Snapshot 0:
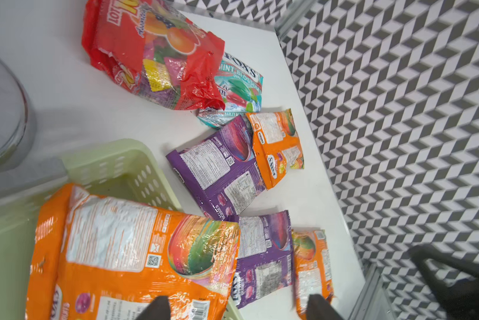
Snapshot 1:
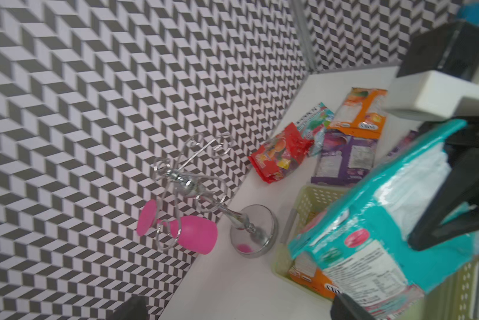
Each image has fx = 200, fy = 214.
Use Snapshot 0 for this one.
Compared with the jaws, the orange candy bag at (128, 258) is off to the left.
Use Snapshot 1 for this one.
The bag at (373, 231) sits 5.2 inches from the gripper's fingertips.
